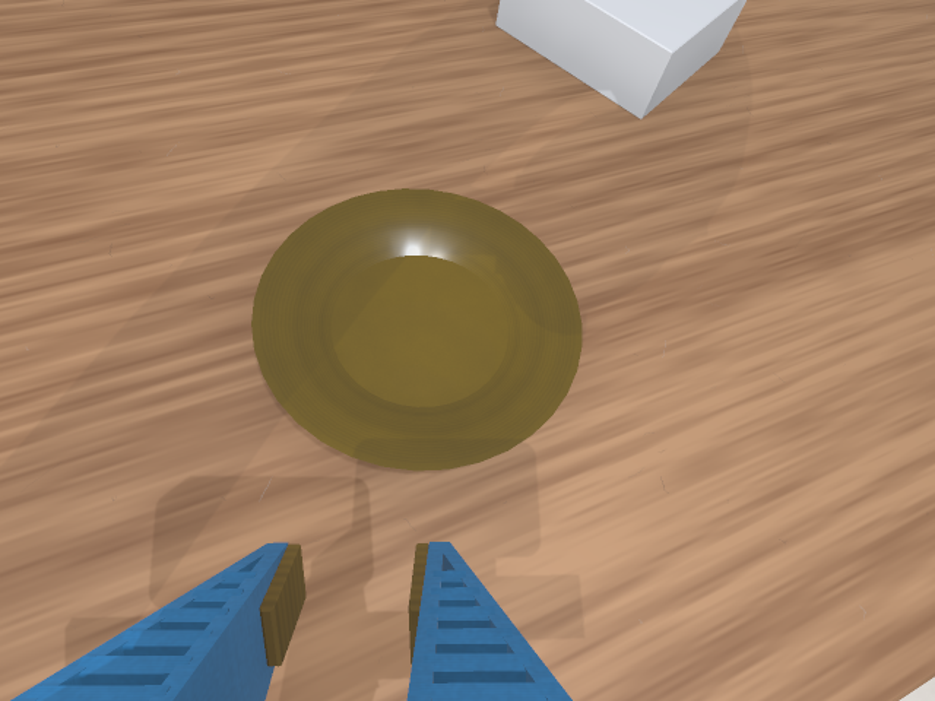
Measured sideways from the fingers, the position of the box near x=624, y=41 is 11.6 cm right.
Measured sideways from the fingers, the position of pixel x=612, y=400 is 8.9 cm right.
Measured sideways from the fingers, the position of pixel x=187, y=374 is 10.6 cm left.
